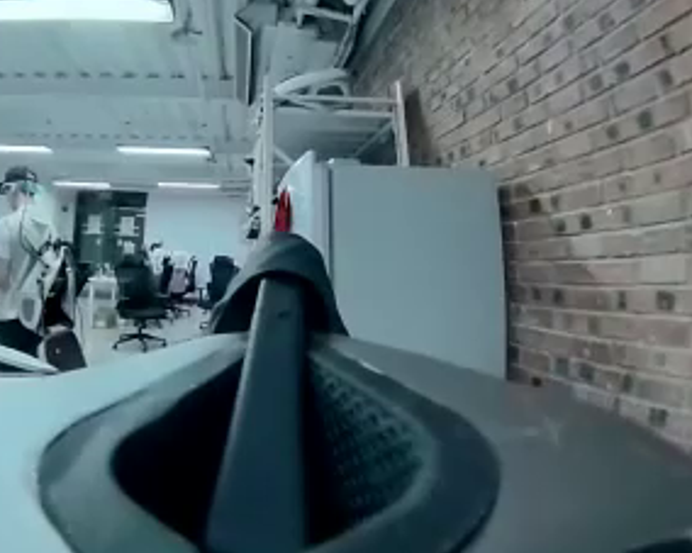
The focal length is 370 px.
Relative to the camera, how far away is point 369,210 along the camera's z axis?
888 millimetres

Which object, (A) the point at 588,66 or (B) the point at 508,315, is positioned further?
(B) the point at 508,315

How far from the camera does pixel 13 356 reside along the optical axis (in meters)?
0.179

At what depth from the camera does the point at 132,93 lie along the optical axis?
2714 millimetres

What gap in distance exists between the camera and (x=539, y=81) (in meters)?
0.858

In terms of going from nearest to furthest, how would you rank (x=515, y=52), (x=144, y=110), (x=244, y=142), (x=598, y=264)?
(x=598, y=264)
(x=515, y=52)
(x=144, y=110)
(x=244, y=142)

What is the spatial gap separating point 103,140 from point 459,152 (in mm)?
3755

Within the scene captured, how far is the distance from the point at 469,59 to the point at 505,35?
0.202 m

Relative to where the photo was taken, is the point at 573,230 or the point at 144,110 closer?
the point at 573,230

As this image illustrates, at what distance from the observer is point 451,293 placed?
973 millimetres

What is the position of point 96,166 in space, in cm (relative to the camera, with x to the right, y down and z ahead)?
(-285.9, -111.0, 349.9)

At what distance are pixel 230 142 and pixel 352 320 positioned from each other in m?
3.353

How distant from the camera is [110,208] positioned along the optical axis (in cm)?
384.7

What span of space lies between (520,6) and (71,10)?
2.062m

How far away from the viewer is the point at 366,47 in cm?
198.6

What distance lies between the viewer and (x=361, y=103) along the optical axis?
1.459 metres

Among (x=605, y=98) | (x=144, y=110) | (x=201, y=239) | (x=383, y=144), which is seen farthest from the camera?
(x=201, y=239)

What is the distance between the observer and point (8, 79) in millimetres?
2290

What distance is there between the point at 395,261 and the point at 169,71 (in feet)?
9.926

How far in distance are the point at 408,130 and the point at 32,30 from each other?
288.9cm

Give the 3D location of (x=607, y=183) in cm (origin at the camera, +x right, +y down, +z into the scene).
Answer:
(58.7, -16.5, 74.4)

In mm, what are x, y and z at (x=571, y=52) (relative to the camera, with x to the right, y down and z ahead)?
(576, -493, 737)

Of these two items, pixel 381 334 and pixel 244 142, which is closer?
pixel 381 334
